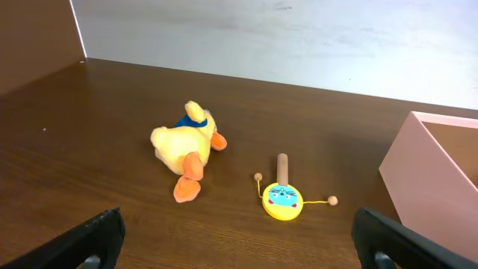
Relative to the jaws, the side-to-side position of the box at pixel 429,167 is 20.6 centimeters to the right.
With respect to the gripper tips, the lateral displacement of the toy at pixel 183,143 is 7.1 centimeters to the left.
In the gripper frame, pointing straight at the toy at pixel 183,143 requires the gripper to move down.
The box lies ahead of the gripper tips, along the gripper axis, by 14.9 centimeters.
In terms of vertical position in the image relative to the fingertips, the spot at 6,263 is further down.
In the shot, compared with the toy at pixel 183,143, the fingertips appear lower.
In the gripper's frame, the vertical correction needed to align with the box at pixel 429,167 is 7.5 centimeters down.
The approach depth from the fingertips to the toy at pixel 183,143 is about 19.9 centimeters.
